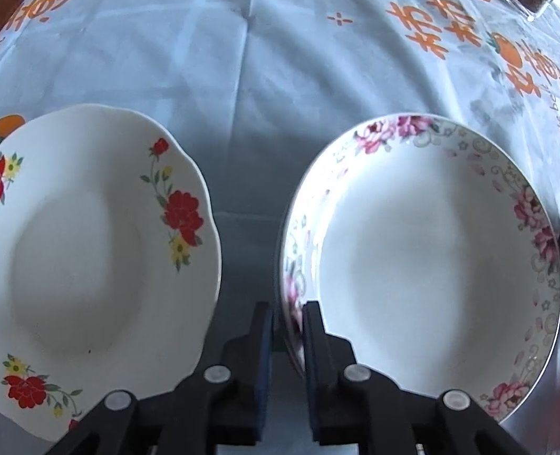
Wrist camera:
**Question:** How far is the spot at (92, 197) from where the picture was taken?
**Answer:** The spot at (92, 197) sits about 6.4 in away.

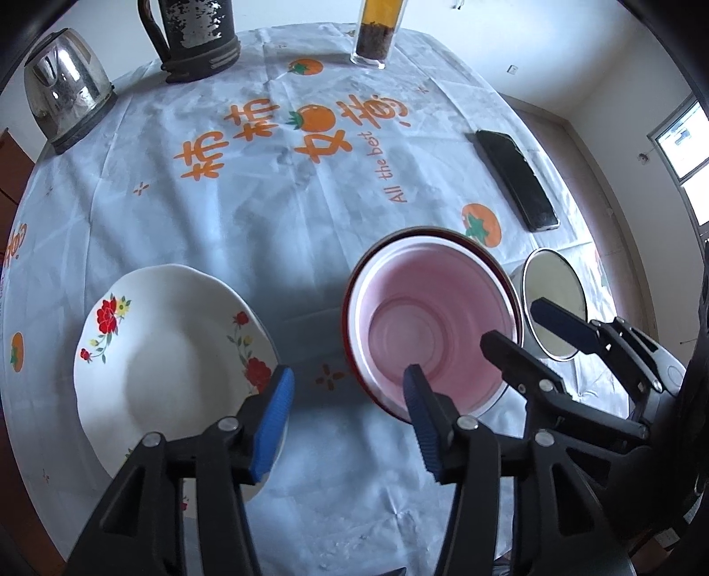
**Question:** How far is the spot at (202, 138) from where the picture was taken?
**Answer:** The spot at (202, 138) sits about 9.3 in away.

